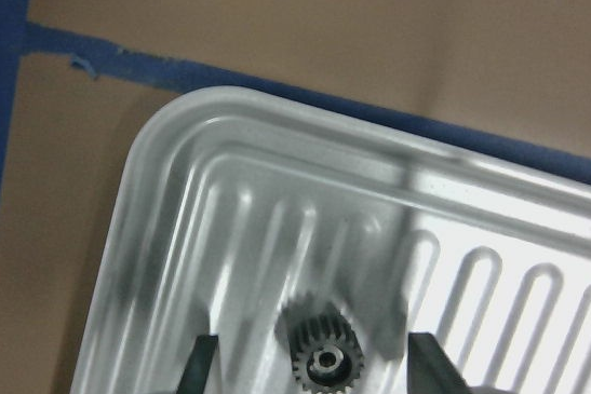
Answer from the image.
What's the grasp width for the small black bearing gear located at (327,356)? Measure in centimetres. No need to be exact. 2 cm
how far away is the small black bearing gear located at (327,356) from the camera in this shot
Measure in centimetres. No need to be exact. 15 cm
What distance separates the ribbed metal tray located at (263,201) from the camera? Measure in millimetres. 148 mm
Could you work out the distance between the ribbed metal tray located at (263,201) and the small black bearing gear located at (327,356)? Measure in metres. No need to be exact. 0.05 m
